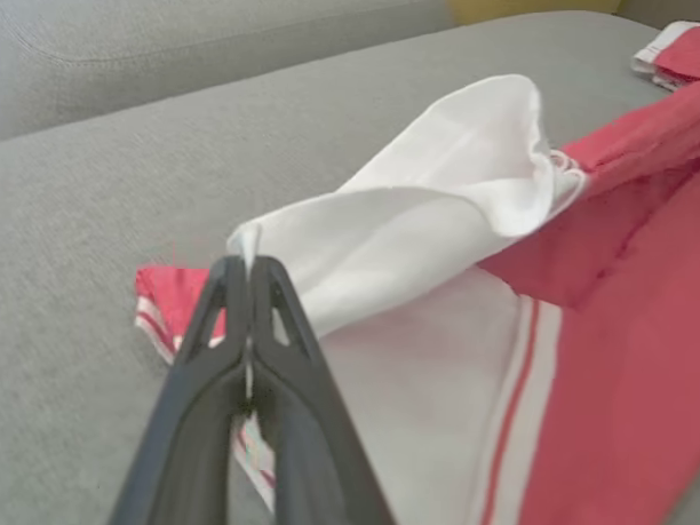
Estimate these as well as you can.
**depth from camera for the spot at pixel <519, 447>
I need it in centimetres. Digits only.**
21.6

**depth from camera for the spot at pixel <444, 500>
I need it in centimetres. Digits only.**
19.8

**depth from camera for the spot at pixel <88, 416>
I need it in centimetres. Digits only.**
19.0

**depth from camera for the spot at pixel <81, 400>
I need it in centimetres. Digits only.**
19.4

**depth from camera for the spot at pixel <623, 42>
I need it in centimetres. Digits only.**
57.7

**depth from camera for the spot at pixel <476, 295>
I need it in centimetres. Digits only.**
25.5

